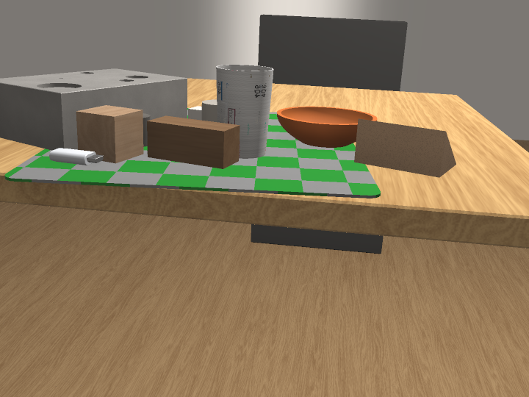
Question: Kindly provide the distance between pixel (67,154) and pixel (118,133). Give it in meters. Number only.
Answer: 0.05

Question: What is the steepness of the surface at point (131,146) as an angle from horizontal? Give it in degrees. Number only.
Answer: 90

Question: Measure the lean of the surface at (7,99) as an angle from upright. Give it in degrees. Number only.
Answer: 0

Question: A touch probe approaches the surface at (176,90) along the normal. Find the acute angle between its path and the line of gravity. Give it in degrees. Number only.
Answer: 90

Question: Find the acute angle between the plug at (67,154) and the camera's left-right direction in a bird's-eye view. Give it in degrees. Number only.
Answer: 15

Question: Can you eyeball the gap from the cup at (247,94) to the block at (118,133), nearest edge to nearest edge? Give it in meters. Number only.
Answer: 0.07

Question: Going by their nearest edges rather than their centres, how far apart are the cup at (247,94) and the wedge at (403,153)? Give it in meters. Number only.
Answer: 0.09

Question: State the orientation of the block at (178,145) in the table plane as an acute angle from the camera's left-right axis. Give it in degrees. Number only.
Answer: 23

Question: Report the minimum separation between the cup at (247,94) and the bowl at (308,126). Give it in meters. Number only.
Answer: 0.03

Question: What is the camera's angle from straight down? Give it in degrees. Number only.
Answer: 72

